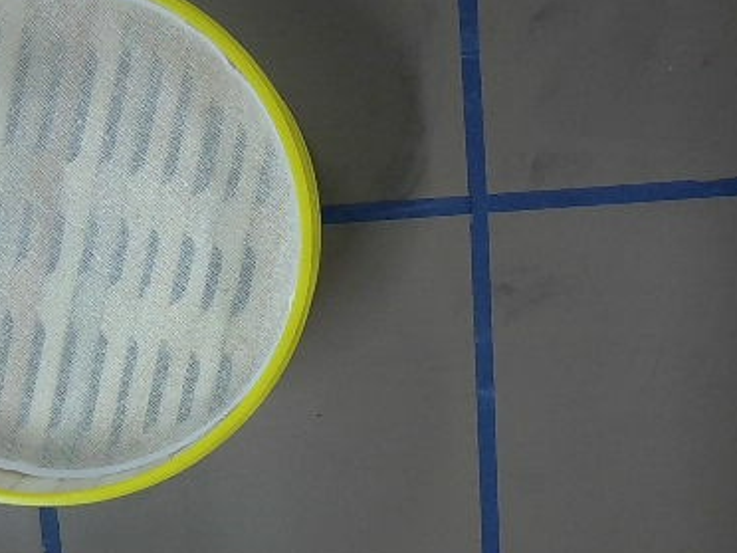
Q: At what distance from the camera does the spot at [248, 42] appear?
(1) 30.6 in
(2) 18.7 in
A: 2
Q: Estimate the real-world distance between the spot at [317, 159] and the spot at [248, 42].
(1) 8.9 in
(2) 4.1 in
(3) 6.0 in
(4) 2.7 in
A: 4
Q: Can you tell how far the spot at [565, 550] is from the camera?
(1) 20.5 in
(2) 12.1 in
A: 1
